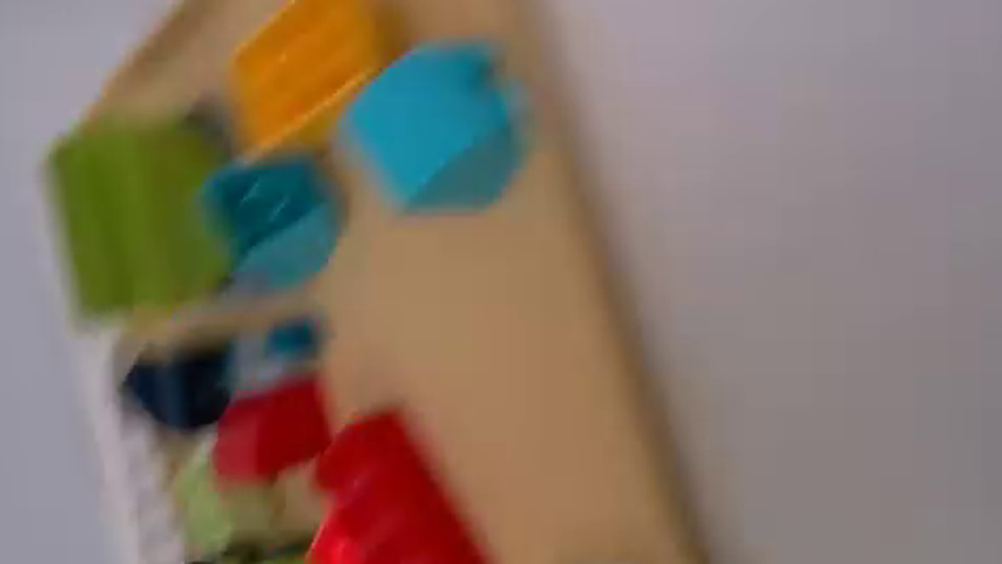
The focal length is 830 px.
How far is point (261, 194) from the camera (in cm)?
25.2
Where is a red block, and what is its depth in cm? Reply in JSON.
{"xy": [399, 529], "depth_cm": 24.5}
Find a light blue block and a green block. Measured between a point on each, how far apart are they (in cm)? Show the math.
Light blue block: pixel (441, 128), depth ≈ 19.7 cm
Green block: pixel (138, 213), depth ≈ 25.4 cm
Gap in the image plane ≈ 10.8 cm
Depth gap = 25.4 − 19.7 = 5.7 cm
Distance = √(gap in the image plane² + depth gap²) = √(10.8² + 5.7²) = 12.2 cm
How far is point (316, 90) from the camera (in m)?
0.226
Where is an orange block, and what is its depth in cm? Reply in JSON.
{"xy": [308, 56], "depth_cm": 22.5}
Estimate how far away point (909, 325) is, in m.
0.164
